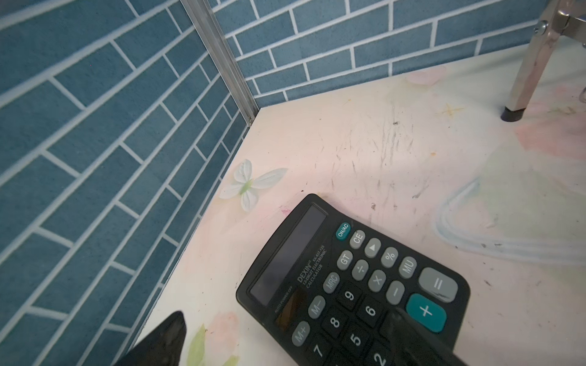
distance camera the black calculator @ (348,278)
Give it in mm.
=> Looks like 171 mm.
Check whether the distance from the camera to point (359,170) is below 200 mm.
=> No.
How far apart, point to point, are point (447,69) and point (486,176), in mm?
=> Somewhere around 202 mm.
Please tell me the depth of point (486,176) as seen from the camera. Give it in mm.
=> 200 mm or so.
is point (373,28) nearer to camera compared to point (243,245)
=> No.
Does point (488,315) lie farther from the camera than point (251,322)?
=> No.
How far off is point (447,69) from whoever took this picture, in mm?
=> Looks like 310 mm.
